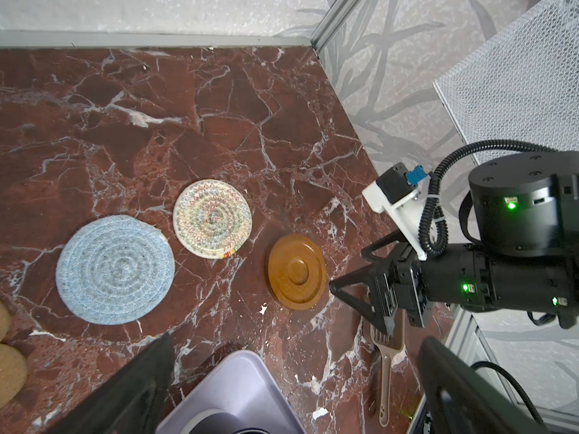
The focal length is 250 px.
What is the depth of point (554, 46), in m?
0.38
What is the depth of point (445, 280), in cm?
24.3
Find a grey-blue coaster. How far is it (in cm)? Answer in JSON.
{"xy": [116, 265], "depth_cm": 27.3}
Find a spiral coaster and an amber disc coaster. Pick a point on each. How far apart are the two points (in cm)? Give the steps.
Spiral coaster: pixel (212, 213), depth ≈ 35.0 cm
Amber disc coaster: pixel (297, 266), depth ≈ 40.3 cm
Gap across the image ≈ 14.3 cm
Depth gap = 40.3 - 35.0 = 5.3 cm
Total distance = √(gap across the image² + depth gap²) = √(14.3² + 5.3²) = 15.3 cm
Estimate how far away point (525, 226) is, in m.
0.18
